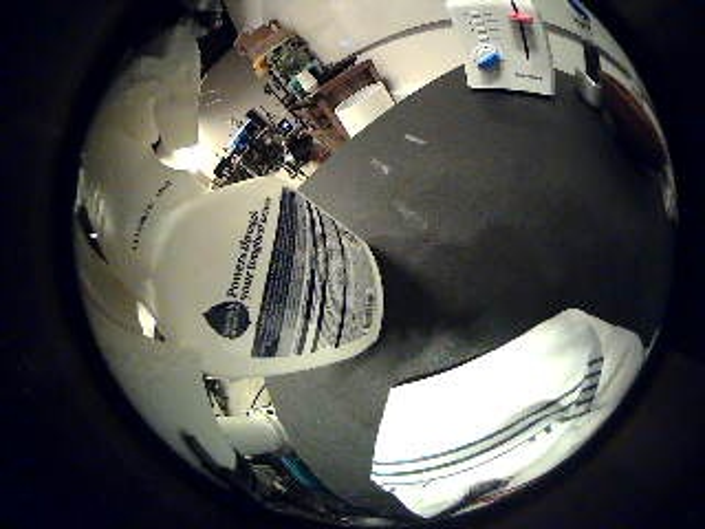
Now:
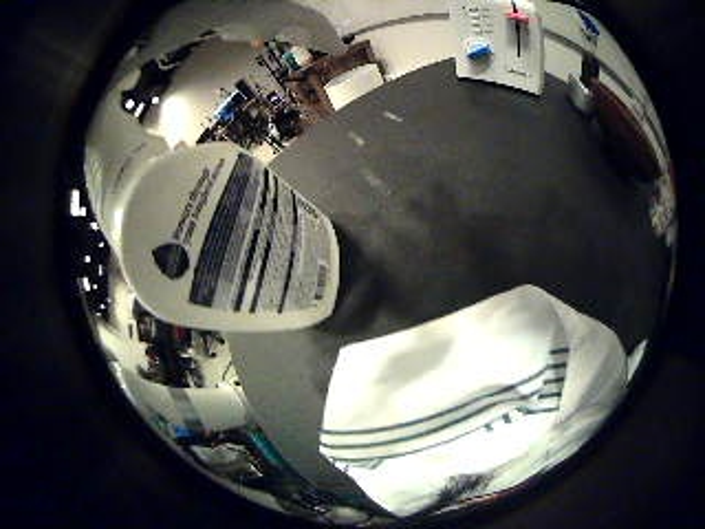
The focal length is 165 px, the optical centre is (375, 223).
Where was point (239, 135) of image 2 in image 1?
[255, 163]
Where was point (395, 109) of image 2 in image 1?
[415, 130]
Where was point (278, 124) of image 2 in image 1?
[293, 150]
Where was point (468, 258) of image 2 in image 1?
[513, 286]
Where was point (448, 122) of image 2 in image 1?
[472, 139]
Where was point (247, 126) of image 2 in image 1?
[263, 154]
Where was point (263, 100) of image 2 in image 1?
[275, 128]
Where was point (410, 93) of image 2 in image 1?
[426, 111]
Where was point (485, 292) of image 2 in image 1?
[531, 315]
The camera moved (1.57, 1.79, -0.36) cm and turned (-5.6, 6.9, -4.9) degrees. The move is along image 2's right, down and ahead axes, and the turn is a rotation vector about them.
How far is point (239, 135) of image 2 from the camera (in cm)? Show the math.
In image 1: (255, 163)
Lens distortion: too large to triangulate
Estimated depth ≈ 278.6 cm
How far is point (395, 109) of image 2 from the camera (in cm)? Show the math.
In image 1: (415, 130)
Lens distortion: too large to triangulate
Estimated depth ≈ 23.1 cm
